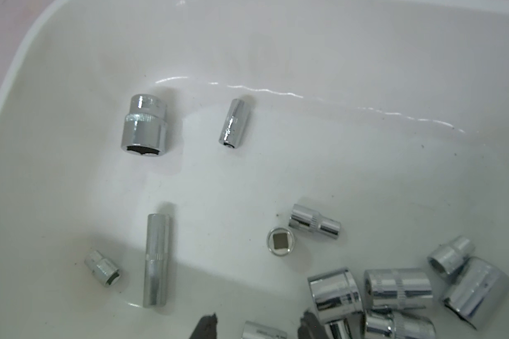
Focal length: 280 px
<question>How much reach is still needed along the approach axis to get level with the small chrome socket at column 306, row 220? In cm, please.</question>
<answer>6.0 cm</answer>
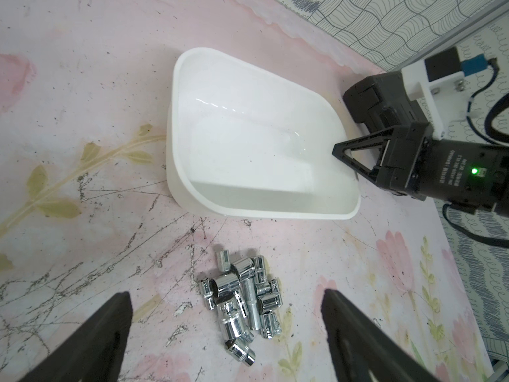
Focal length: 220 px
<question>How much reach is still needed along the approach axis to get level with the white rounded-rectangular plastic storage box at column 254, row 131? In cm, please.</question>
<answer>23.9 cm</answer>
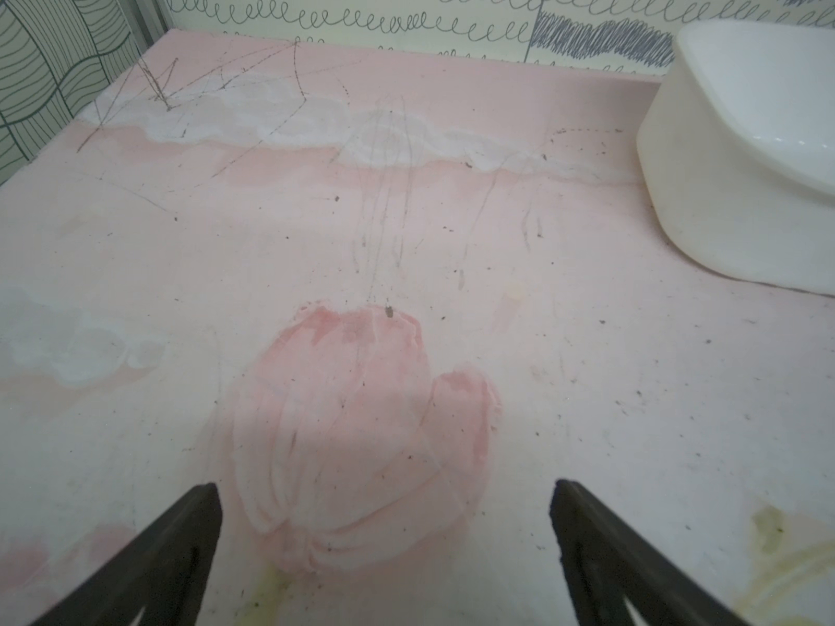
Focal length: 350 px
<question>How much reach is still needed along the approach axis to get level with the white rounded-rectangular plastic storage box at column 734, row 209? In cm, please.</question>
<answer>10.2 cm</answer>
